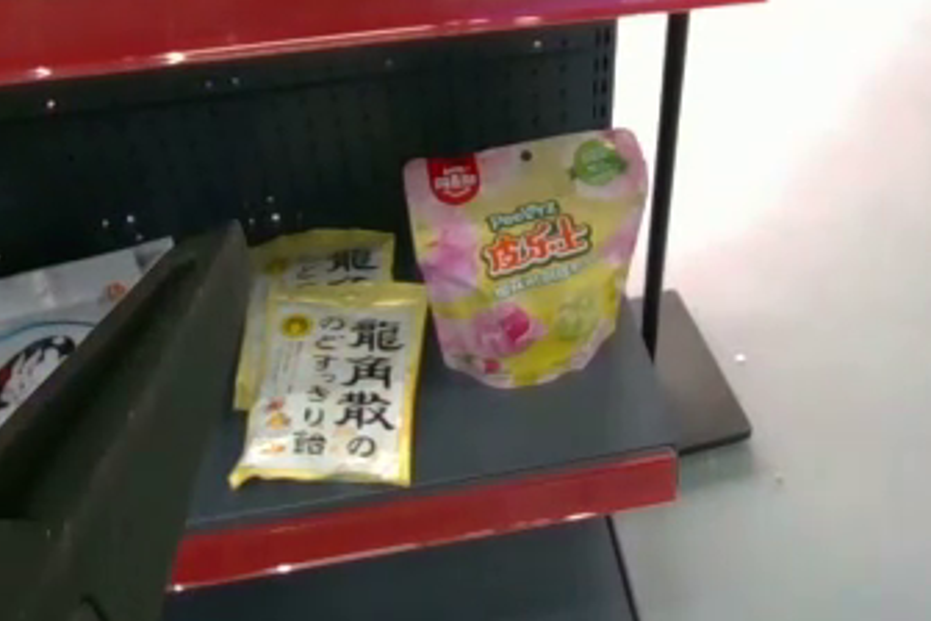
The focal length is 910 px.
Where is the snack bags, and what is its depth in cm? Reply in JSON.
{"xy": [527, 261], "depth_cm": 67.3}
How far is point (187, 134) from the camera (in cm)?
78.1
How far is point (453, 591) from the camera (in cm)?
106.5
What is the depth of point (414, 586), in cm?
106.6
